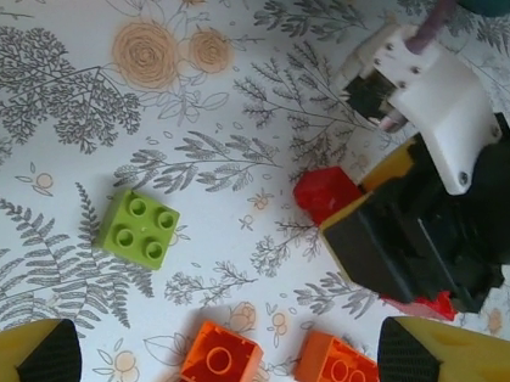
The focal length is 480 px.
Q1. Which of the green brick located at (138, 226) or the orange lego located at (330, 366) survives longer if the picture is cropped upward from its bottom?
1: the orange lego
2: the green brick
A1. 2: the green brick

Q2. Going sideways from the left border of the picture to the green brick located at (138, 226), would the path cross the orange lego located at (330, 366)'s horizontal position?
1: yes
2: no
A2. 2: no

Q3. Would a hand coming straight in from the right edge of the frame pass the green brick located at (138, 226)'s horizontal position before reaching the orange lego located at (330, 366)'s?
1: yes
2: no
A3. 2: no

